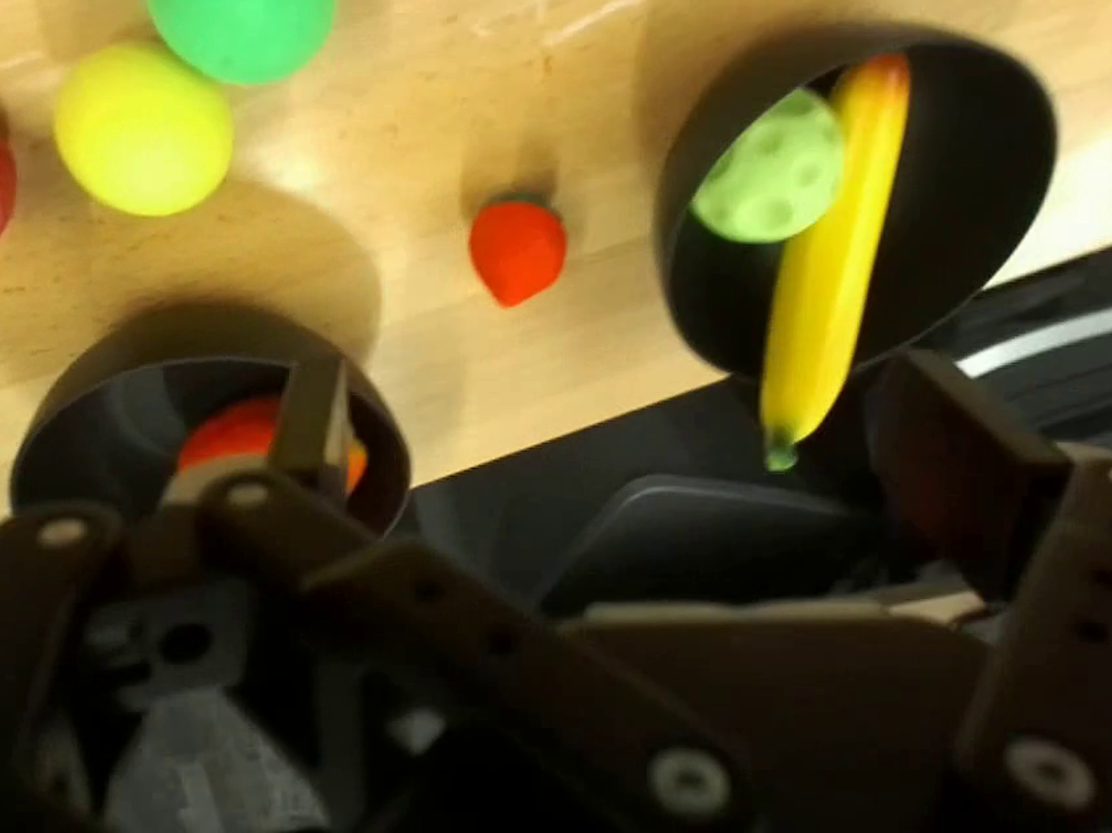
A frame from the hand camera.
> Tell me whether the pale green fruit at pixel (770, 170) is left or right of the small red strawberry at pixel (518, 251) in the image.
Right
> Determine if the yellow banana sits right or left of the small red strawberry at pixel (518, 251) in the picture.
Right
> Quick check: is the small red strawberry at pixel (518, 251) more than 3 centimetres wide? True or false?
True
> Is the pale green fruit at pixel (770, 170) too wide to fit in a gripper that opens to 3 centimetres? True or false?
True
